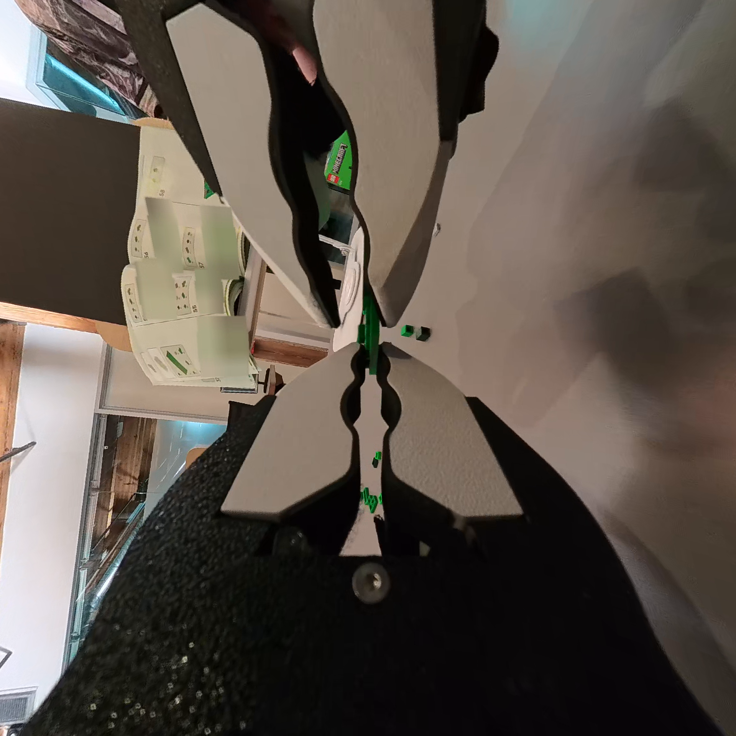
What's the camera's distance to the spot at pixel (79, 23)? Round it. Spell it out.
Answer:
one hundred thirty-nine centimetres
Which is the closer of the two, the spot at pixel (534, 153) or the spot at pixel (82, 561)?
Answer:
the spot at pixel (534, 153)
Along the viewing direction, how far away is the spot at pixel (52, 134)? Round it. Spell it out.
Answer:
forty-four centimetres
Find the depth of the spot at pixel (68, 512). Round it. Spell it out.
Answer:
three hundred thirty-six centimetres
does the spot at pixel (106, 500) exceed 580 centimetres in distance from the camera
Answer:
no
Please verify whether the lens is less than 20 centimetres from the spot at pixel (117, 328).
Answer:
no
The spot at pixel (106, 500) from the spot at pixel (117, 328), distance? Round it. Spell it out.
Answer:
four hundred forty-seven centimetres
